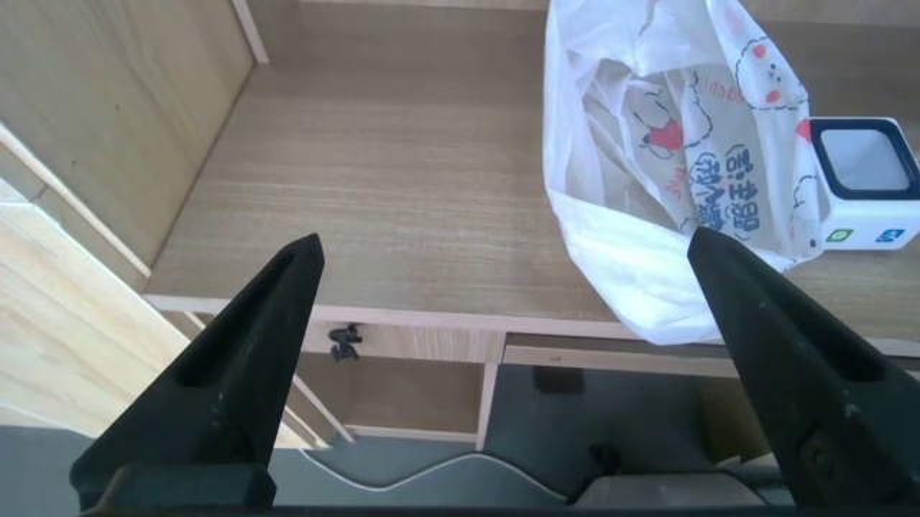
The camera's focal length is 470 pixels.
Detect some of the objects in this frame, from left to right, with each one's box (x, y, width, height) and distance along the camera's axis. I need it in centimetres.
1. small black clip: [329, 323, 33, 39]; 44.6 cm
2. white plastic bag: [543, 0, 279, 345]; 52.6 cm
3. white square box: [811, 118, 109, 132]; 41.3 cm

